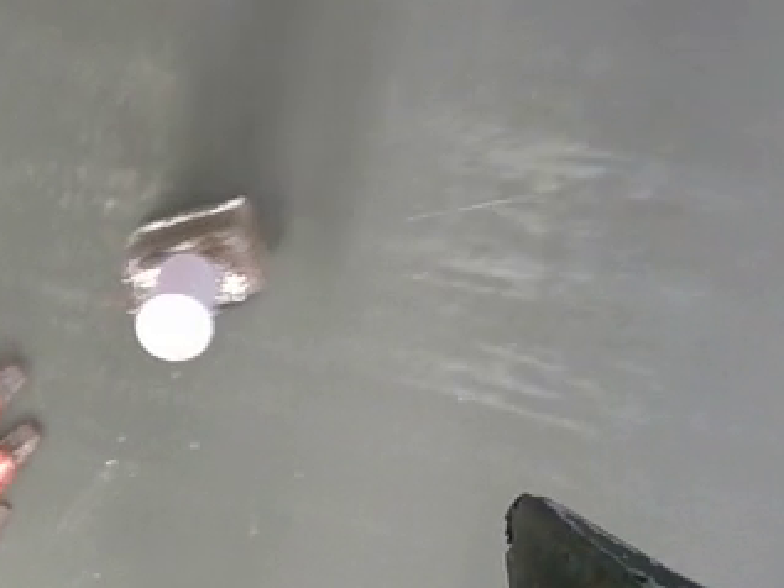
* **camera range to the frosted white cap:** 8.4 inches
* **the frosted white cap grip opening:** 0.7 inches
